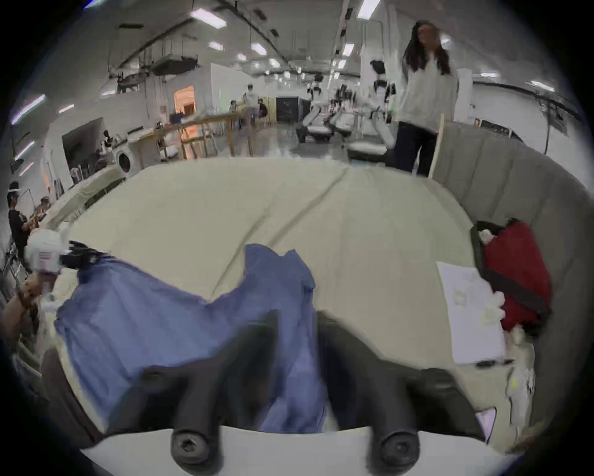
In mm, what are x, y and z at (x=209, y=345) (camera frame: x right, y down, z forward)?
(-99, 121, 157)

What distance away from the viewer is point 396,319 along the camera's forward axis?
0.215 meters

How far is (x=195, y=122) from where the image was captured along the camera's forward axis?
4.482 feet

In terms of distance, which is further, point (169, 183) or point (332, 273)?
point (169, 183)

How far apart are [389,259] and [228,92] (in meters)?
7.819

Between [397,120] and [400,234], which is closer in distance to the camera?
[400,234]

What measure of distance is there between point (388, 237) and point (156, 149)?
3294 mm

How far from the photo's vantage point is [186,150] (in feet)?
9.325

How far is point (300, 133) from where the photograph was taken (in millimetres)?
3113

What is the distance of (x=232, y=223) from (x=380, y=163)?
2.115 metres

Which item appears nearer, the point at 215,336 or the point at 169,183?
the point at 215,336

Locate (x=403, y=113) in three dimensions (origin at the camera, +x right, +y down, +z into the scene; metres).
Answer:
(0.705, -0.824, 0.823)

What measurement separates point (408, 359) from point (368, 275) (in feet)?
0.497

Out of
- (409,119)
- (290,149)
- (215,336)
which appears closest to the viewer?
(215,336)

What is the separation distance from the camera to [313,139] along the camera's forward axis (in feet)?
10.356

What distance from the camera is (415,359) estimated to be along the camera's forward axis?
0.538ft

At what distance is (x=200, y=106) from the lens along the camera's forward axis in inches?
185.44

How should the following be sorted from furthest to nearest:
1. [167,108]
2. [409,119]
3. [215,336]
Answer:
[167,108], [409,119], [215,336]

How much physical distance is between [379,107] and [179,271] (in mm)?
2301

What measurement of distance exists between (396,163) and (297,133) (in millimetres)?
2727

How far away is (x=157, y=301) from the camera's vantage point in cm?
21.3

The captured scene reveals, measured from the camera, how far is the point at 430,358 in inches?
6.30

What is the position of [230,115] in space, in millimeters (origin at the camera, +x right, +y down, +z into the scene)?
(-659, -1217, 1382)
